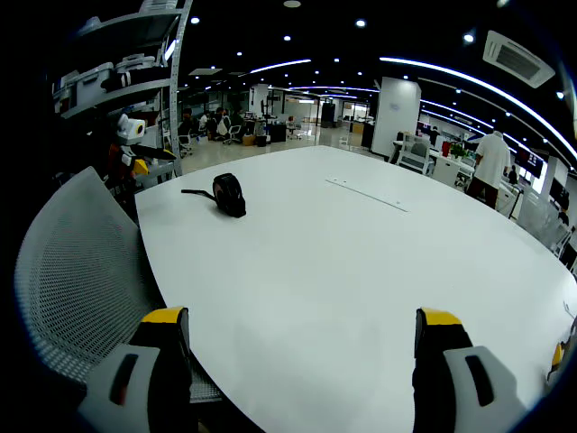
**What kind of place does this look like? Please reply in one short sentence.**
It looks like a large open-plan office with a dark ceiling and bright strip lights.

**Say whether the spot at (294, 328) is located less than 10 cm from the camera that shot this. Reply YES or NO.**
NO

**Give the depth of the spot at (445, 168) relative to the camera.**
About 231 cm from the camera.

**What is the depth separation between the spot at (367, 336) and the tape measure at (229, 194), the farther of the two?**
It's 19 cm deeper.

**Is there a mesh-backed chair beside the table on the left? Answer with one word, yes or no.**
Yes

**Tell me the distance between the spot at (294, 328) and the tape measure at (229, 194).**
31 cm or so.

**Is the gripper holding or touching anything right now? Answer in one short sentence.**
No, the gripper isn't holding or touching anything.

